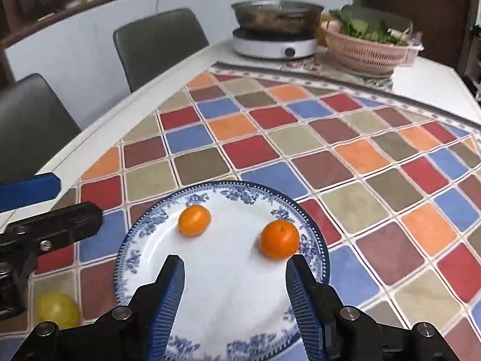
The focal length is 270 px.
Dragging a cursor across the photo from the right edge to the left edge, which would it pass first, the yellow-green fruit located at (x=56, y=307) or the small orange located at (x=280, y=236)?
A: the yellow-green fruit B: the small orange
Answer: B
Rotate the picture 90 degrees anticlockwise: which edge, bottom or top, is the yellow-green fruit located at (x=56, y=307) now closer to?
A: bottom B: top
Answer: A
